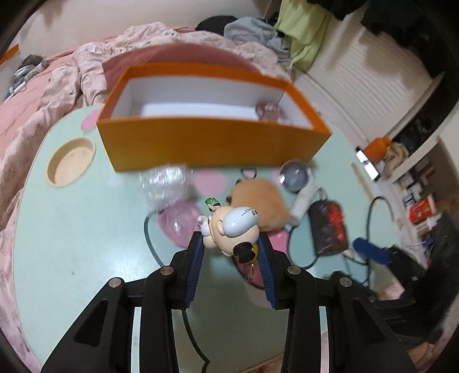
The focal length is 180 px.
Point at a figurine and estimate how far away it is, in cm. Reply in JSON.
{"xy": [229, 229], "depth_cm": 10.2}
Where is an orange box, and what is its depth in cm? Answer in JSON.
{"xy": [212, 143], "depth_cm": 15.7}
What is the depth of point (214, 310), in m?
0.117
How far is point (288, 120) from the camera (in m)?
0.246
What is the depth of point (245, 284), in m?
0.134
